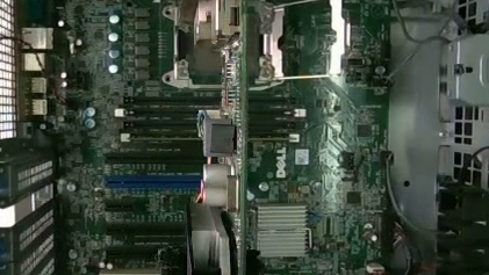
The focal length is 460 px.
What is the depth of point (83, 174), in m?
0.391
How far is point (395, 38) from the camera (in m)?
0.392
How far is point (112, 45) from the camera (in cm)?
38.4
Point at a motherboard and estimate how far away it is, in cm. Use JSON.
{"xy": [121, 85], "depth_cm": 38.7}
